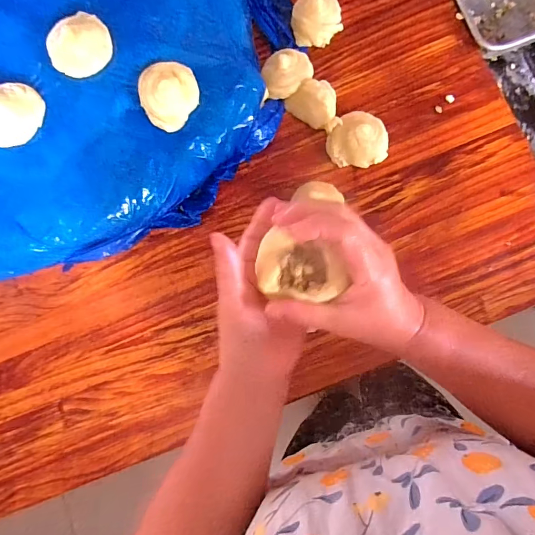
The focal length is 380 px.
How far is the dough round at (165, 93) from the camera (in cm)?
49.3
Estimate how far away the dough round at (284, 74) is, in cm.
57.1
